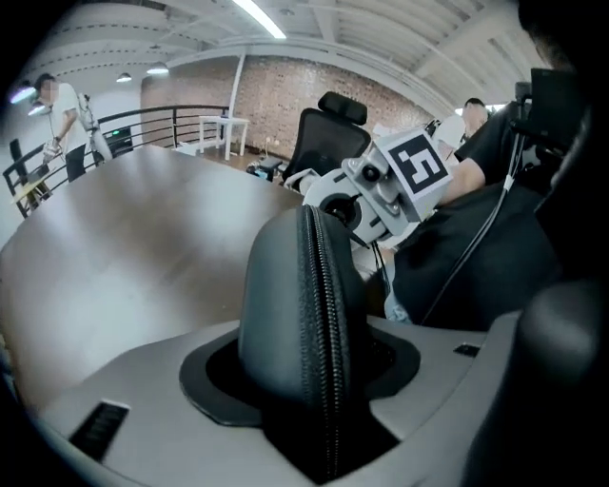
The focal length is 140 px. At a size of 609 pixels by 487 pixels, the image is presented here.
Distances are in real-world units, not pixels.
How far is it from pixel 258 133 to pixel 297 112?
1.081 m

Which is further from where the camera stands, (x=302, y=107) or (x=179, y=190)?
(x=302, y=107)

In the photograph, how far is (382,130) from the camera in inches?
93.85

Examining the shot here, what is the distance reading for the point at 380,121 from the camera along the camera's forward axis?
2.280 meters

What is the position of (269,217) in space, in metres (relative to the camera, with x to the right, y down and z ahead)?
(-0.076, -0.050, 0.348)

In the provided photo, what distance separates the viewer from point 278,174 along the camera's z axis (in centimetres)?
251.7

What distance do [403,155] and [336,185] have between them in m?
0.076

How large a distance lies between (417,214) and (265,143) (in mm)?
3953

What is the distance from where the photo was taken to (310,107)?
2.472 metres

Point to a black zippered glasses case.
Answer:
[299,305]

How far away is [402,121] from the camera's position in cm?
212.8

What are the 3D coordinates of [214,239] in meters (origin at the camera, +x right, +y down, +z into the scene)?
(-0.164, 0.003, 0.252)

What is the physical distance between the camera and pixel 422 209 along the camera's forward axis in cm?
11.2

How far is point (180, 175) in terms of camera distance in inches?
14.24

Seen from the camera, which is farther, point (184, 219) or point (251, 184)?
point (251, 184)

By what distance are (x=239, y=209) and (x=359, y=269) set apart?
12.58 inches

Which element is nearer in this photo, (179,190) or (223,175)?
(179,190)

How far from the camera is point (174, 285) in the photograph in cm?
16.9
